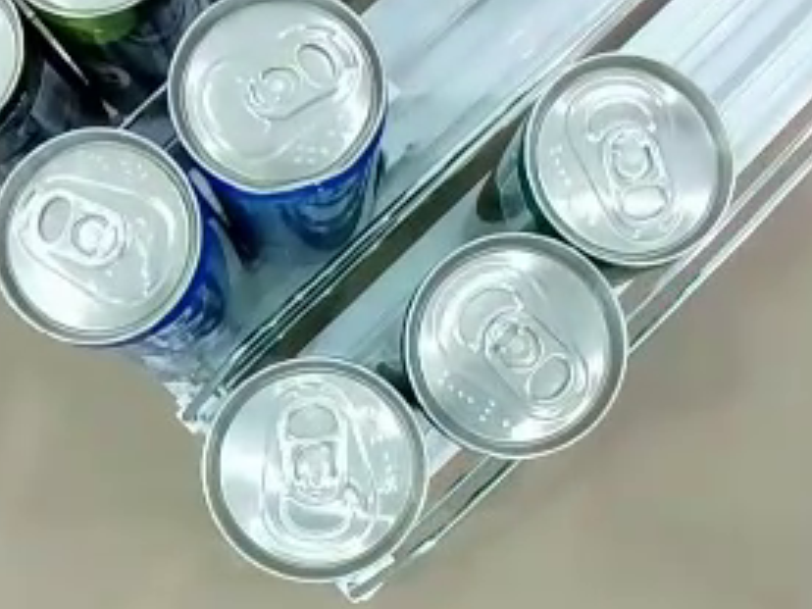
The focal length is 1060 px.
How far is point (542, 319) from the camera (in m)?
0.235
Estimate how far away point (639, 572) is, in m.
0.372
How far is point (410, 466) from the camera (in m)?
0.238
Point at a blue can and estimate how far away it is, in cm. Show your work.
Location: (278, 77)
Edge pixels: (175, 122), (383, 122)
Size in the image = 383 − 175 = 208 px
Physical size ≈ 4.9 cm
Distance from the camera = focal length × physical size / size in the image = 1060 × 4.9 / 208 = 25.0 cm
